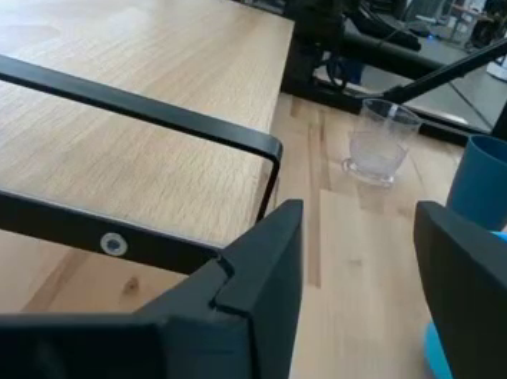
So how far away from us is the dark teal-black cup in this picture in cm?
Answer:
About 48.1 cm
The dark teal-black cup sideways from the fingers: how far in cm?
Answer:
Right 17.2 cm
